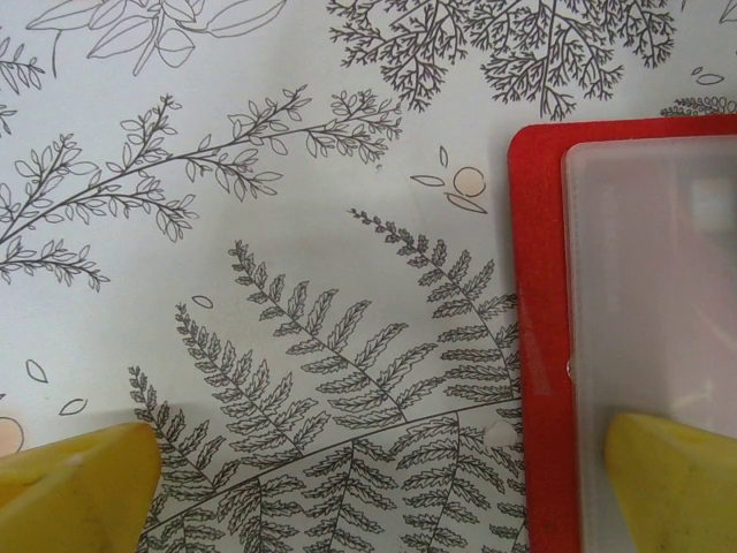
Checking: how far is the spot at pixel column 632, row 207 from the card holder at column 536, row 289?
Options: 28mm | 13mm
28mm

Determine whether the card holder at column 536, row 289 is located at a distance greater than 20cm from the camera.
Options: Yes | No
No

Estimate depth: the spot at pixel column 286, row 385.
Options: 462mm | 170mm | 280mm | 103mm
103mm

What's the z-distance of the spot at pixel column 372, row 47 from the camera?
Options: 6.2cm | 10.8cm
10.8cm

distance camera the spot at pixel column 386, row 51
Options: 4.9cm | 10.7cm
10.7cm

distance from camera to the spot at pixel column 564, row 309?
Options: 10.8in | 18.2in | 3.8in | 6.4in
3.8in

